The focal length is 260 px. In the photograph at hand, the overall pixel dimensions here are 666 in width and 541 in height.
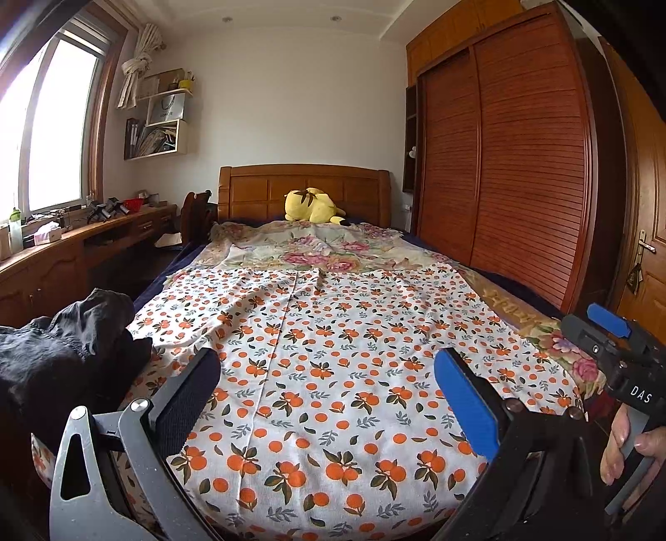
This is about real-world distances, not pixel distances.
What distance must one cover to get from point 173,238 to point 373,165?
1.66 metres

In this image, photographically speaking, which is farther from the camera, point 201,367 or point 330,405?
point 330,405

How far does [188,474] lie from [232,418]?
0.12 meters

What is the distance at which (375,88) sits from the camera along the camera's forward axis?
5.726ft

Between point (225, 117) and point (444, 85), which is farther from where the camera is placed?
point (225, 117)

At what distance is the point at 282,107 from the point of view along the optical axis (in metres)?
1.71

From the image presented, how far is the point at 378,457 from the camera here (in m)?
0.28

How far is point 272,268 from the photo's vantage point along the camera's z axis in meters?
1.04

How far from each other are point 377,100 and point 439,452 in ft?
7.77

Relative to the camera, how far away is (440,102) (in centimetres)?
128.1

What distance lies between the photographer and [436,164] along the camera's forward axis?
4.861 ft

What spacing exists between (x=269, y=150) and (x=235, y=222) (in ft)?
2.13

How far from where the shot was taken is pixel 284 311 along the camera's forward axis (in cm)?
69.9

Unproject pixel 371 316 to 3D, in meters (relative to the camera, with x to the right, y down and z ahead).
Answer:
(0.124, 0.097, 0.704)

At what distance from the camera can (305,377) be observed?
1.479 feet

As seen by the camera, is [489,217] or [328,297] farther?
[489,217]

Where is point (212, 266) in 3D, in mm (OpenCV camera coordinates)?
(-492, -61, 1033)

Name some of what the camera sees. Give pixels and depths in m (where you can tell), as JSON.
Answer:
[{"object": "wooden wardrobe", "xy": [508, 166], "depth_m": 0.851}, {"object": "desk", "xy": [62, 254]}, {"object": "floral blanket", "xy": [316, 249], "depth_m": 1.358}, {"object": "yellow plush toy", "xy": [314, 206], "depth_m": 1.761}]
